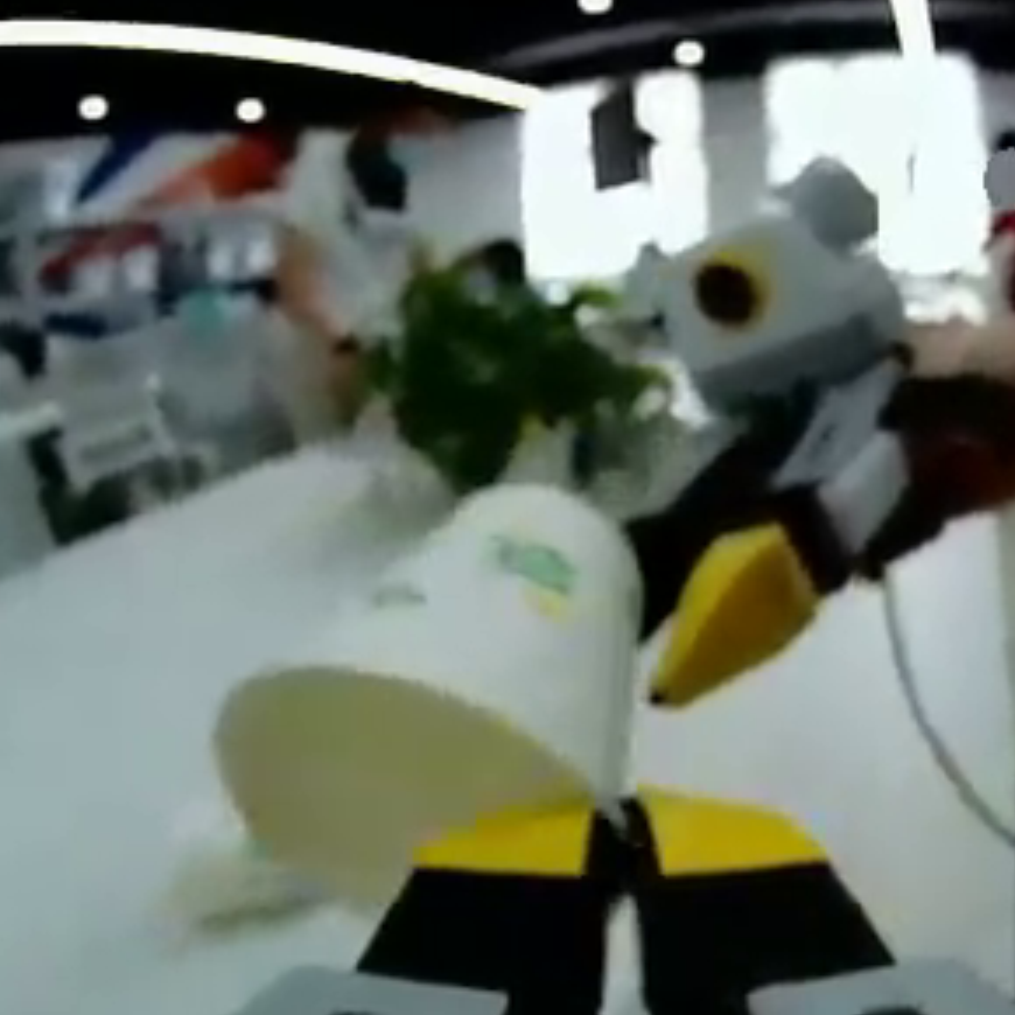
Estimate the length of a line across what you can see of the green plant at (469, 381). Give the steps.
Real size ≈ 36.8 cm
Opposite edges: (365, 381), (663, 381)
Size in pixels = 663 − 365 = 298 px
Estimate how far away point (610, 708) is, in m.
0.116
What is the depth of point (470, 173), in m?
5.679
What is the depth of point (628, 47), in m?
4.916
